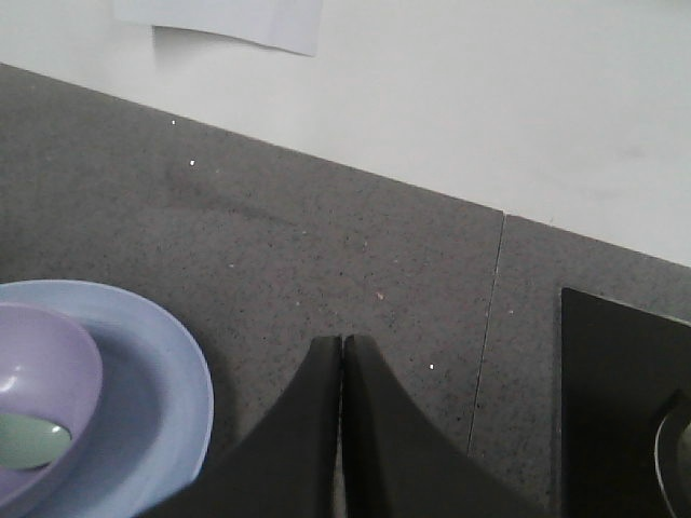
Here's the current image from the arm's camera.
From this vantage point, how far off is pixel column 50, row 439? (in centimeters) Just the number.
29.5

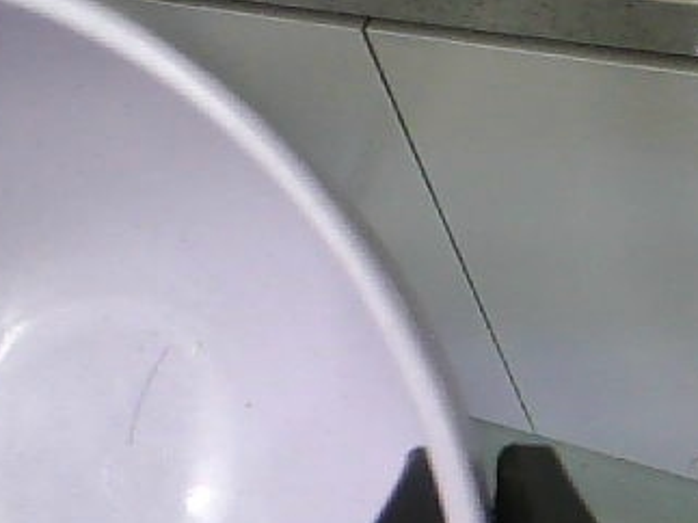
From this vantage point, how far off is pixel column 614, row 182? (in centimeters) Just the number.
70.0

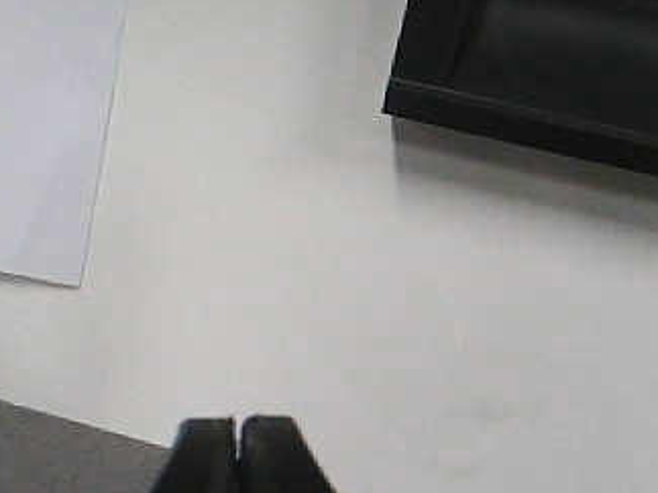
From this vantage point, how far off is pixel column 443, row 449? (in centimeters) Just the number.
74.0

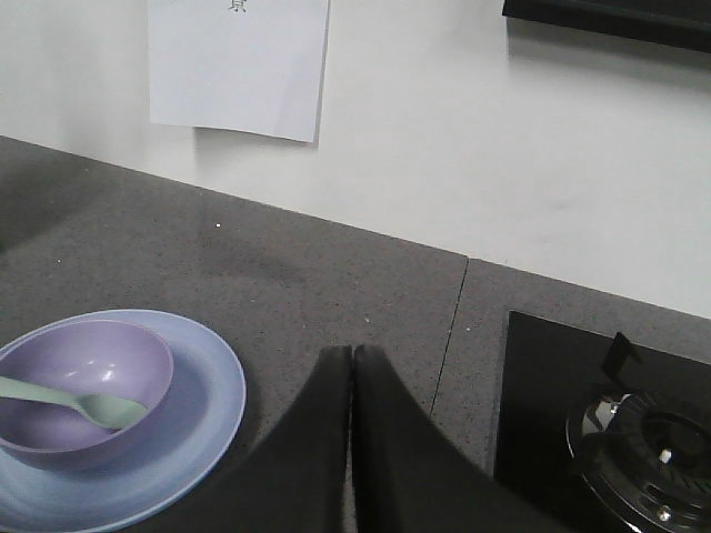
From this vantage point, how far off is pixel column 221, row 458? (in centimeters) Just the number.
43.2

